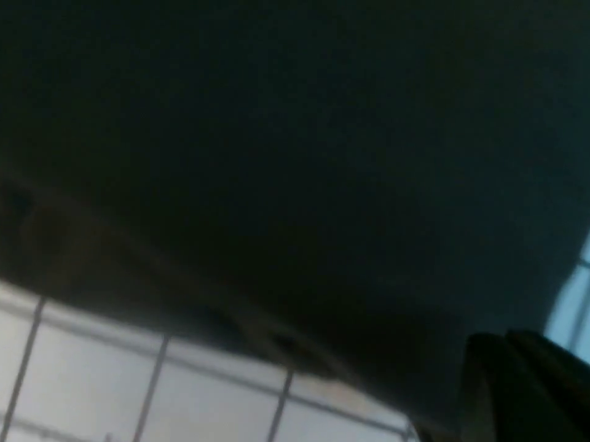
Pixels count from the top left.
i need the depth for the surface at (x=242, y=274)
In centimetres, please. 21.5 centimetres.
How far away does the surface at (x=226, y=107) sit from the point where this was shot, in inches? 8.4 inches.
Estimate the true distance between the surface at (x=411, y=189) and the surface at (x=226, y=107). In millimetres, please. 77 millimetres.
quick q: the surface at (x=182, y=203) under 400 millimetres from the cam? Yep.
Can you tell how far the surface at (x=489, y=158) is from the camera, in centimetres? 21.1 centimetres.
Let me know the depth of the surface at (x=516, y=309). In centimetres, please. 21.2 centimetres.
